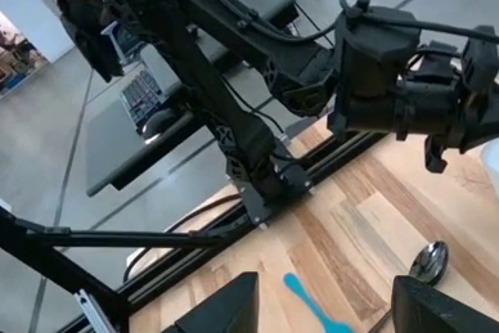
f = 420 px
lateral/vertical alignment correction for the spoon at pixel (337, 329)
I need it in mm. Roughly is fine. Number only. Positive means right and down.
+50, +259
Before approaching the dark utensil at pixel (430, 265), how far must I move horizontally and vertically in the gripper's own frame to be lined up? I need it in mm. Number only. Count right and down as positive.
+159, +170
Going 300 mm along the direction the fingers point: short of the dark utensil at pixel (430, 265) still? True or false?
True.
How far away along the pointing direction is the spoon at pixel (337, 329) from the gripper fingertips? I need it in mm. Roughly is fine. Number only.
354
